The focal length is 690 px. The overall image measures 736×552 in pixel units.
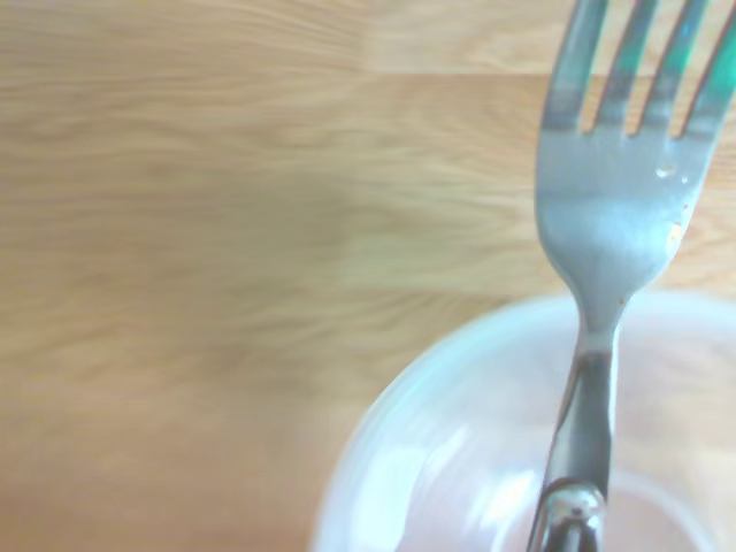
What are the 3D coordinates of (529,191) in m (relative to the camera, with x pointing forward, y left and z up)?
(0.270, -0.059, 0.035)

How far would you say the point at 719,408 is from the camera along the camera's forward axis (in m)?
0.251

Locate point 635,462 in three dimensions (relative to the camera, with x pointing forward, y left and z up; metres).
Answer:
(0.250, -0.093, -0.066)

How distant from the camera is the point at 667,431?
9.88 inches

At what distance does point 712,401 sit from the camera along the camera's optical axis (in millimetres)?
251

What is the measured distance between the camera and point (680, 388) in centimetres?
25.4

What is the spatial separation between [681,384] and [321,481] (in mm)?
136

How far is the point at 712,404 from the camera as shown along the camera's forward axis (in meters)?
0.251

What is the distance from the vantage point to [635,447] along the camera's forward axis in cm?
25.1

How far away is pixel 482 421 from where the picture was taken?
0.838 feet

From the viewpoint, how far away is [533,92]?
0.919 ft

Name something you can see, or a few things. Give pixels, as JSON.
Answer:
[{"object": "fork", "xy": [604, 230]}]
